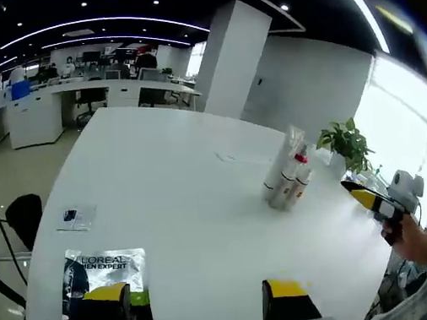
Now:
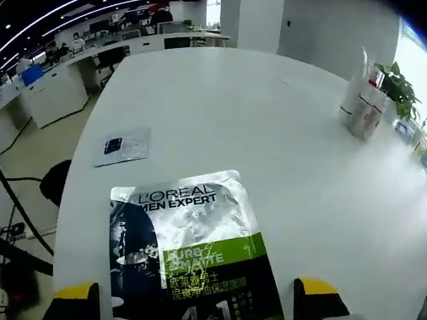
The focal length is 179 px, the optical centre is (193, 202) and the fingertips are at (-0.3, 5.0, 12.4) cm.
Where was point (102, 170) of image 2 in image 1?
[61, 233]
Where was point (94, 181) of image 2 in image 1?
[55, 240]
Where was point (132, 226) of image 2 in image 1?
[77, 276]
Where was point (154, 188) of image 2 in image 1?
[91, 254]
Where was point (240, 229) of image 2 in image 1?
[137, 287]
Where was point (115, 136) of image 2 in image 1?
[72, 207]
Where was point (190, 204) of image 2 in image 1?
[110, 268]
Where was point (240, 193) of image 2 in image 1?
[141, 265]
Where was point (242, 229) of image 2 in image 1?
[138, 287]
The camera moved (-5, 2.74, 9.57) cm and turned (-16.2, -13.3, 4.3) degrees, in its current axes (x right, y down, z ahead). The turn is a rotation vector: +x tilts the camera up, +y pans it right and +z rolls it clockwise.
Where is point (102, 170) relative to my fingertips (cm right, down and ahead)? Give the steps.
Same point in image 1: (61, 233)
Lens distortion: too large to triangulate
Depth ≈ 17.3 cm
Right of the camera ≈ -9.9 cm
Down from the camera ≈ -3.5 cm
Offset = (right, down, depth) - fingertips = (-9.9, -3.5, 17.3) - (-0.3, 5.0, 12.4) = (-9.6, -8.5, 4.9) cm
Is that point where the fingertips would close? no
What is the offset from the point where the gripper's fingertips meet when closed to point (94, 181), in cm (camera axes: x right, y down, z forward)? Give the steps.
Same point in image 1: (55, 240)
Lens distortion: too large to triangulate
Depth ≈ 16.4 cm
Right of the camera ≈ -10.4 cm
Down from the camera ≈ -2.3 cm
Offset = (right, down, depth) - fingertips = (-10.4, -2.3, 16.4) - (-0.3, 5.0, 12.4) = (-10.1, -7.3, 4.0) cm
Is that point where the fingertips would close? no
